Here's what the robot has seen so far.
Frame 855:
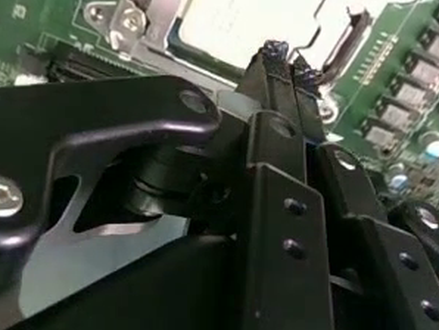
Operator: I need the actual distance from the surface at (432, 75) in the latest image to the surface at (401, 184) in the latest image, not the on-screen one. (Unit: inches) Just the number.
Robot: 2.0
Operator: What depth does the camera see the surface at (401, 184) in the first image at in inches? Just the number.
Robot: 9.5
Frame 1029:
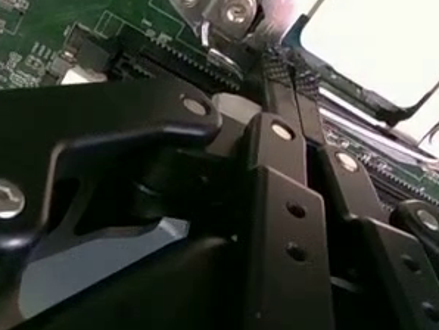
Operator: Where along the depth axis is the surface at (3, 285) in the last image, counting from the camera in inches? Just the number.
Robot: 2.9
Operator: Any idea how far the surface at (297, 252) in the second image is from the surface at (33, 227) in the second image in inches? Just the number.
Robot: 1.4
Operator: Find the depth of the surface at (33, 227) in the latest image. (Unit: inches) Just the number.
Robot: 2.8
